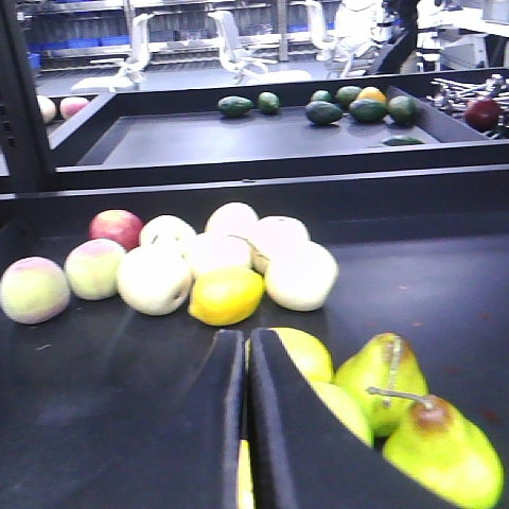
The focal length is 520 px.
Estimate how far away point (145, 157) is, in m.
1.215
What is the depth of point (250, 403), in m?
0.105
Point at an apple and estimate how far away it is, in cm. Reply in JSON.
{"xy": [34, 292], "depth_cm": 60.8}
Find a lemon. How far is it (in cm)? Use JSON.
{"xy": [227, 294], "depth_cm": 57.8}
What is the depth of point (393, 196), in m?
0.822
